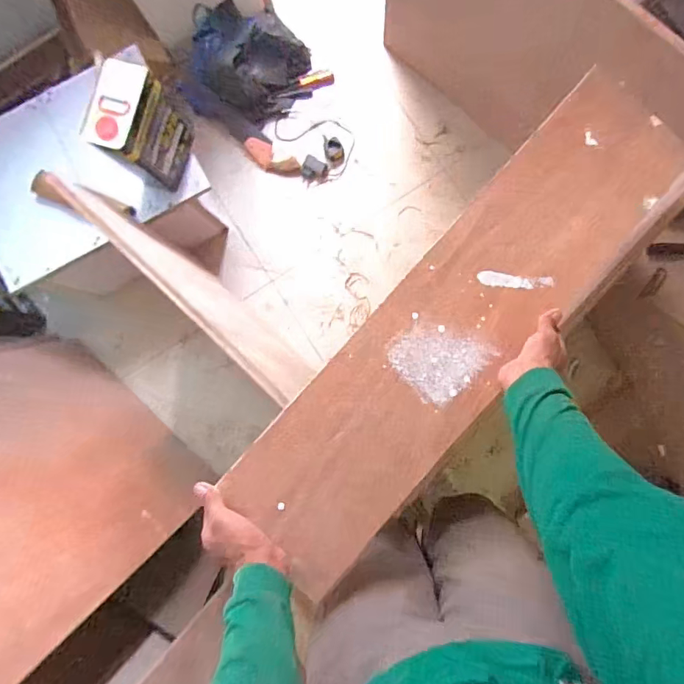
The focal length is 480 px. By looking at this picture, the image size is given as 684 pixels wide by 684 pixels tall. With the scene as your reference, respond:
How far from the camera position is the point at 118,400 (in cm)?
135.1

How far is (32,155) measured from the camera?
3.844 ft

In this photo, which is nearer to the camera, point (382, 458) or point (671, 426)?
point (382, 458)

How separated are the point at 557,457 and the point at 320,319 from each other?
3.321 feet

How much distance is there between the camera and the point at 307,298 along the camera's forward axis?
55.57 inches

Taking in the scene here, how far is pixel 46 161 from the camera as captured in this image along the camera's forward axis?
1.19m

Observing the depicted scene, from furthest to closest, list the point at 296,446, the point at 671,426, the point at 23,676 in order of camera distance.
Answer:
the point at 671,426 → the point at 23,676 → the point at 296,446

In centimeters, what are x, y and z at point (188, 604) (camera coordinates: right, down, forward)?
(-36.5, 62.7, 118.3)

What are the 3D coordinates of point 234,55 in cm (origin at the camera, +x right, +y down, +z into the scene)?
(-30.2, -81.1, 136.1)

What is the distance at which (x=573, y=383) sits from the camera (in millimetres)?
1389

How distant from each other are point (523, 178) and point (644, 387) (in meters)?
0.94

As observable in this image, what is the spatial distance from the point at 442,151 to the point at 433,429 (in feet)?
3.39

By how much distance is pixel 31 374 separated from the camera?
4.173ft

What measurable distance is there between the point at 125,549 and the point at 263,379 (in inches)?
26.04

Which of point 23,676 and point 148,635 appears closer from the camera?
point 23,676

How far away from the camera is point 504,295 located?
2.228 ft

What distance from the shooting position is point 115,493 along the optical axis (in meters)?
1.19

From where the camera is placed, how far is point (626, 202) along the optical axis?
2.300 feet

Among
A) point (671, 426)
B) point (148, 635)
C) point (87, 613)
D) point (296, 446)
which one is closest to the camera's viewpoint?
point (296, 446)

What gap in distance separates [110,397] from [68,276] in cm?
47.1

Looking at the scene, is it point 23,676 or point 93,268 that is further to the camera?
point 93,268

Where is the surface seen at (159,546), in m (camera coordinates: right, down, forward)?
(-0.450, 0.506, 1.221)

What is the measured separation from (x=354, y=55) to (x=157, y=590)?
1.56m
